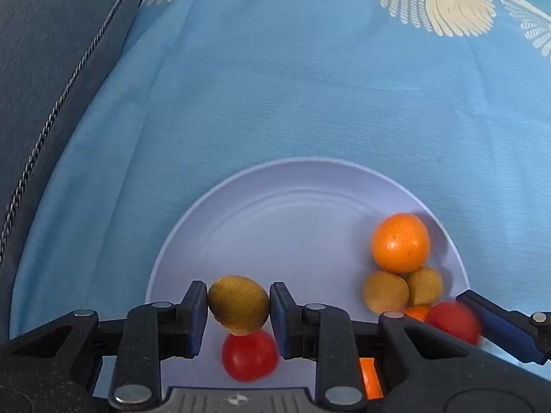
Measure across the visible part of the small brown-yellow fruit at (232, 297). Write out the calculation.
Physical span ≈ 2.4 cm
Edges: (214, 282), (263, 324)
Span in pixels = √((263 - 214)² + (324 - 282)²) = 65 px
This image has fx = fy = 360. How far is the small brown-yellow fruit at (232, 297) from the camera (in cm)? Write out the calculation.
Depth = focal length · physical span / span in pixels = 360 · 2.4 / 65 = 13.3 cm
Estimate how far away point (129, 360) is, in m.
0.071
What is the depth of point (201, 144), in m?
0.258
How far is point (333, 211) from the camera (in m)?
0.225
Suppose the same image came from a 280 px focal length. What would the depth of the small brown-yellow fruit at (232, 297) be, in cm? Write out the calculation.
Depth = focal length · physical span / span in pixels = 280 · 2.4 / 65 = 10.3 cm
